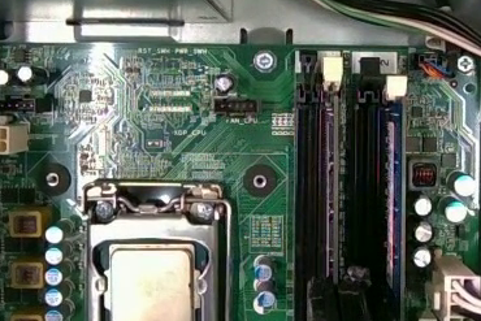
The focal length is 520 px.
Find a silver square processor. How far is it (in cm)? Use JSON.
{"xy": [148, 298], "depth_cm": 18.2}
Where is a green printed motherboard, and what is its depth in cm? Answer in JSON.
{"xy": [108, 205], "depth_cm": 18.4}
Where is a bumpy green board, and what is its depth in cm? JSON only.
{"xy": [134, 116], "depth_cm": 18.7}
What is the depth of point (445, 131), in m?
0.188
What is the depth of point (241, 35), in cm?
19.6
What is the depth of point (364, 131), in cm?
17.9
